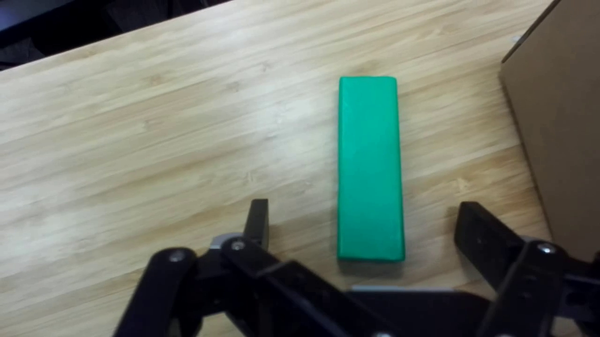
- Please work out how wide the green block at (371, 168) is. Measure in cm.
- around 2.9 cm
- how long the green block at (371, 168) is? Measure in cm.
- around 8.9 cm
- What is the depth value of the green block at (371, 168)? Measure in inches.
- around 6.3 in
